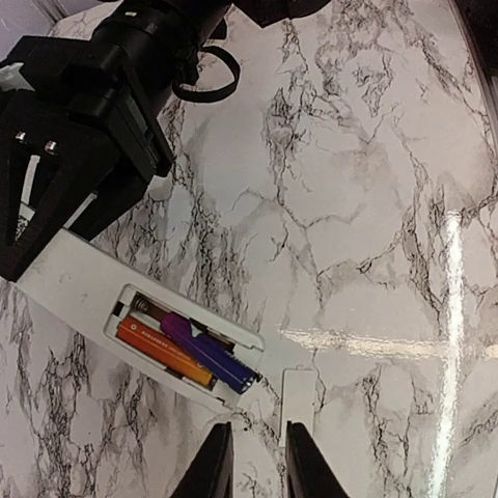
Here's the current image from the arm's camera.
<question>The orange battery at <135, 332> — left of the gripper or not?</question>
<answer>Yes</answer>
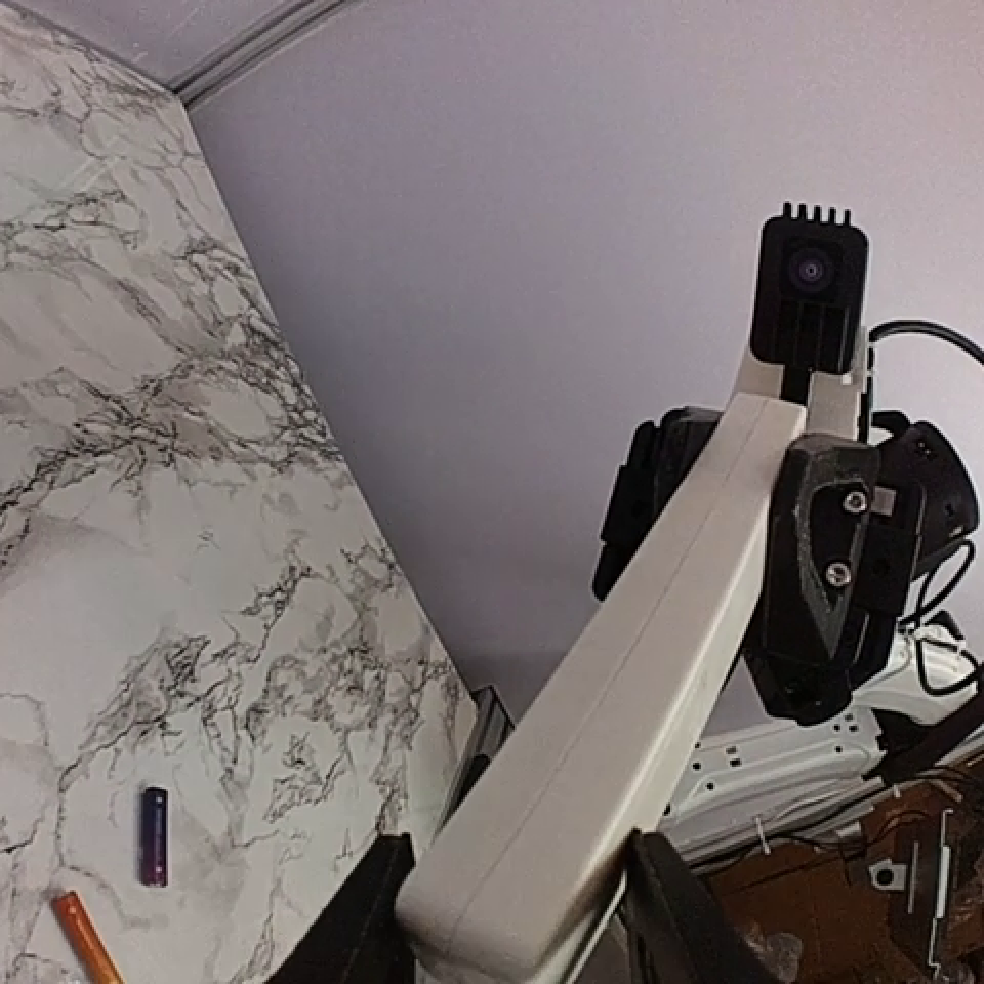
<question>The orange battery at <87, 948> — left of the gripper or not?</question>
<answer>Yes</answer>
